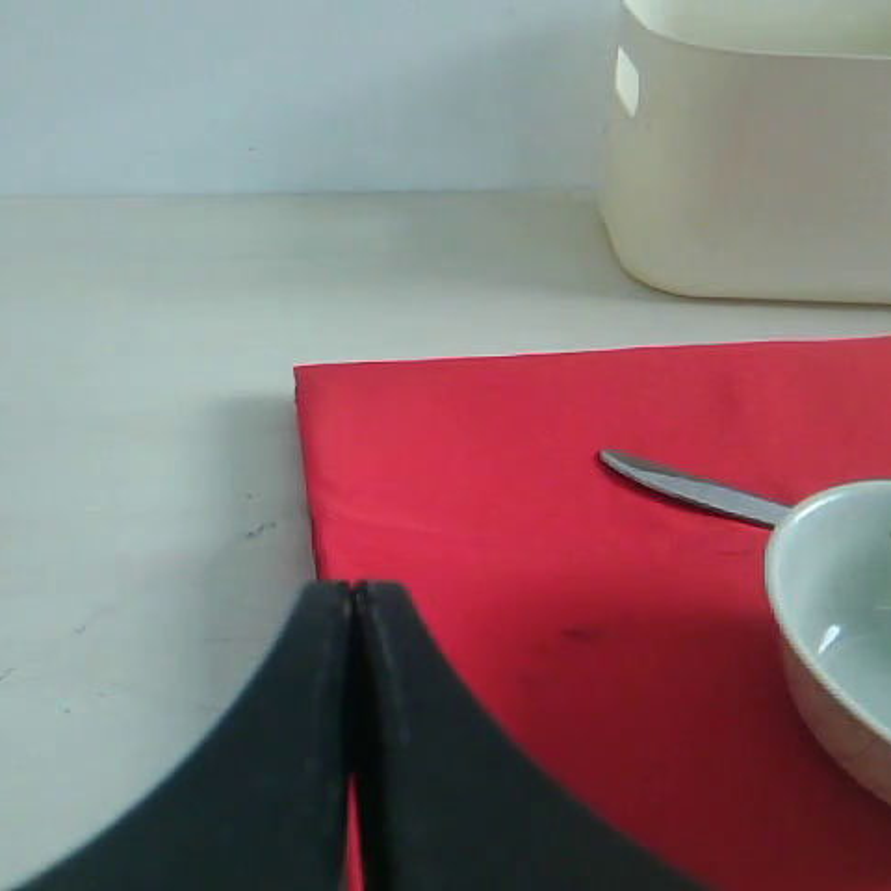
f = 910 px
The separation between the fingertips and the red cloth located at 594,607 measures 8.9 in.
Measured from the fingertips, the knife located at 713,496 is 11.1 in away.
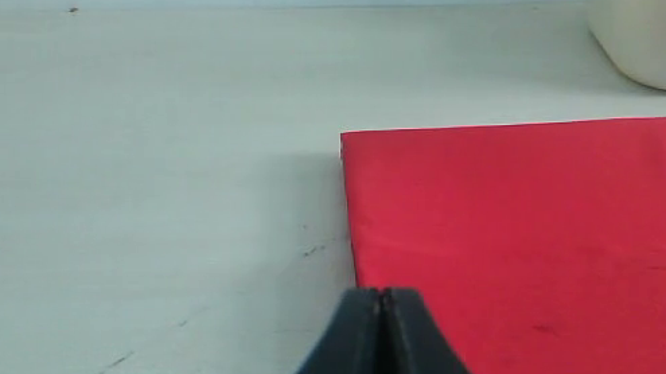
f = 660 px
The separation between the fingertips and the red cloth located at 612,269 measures 10.7 in.
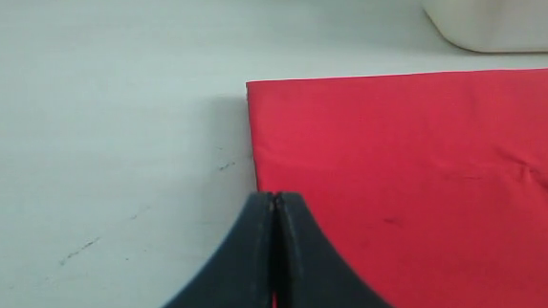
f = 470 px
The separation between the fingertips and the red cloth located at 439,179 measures 10.0 in.
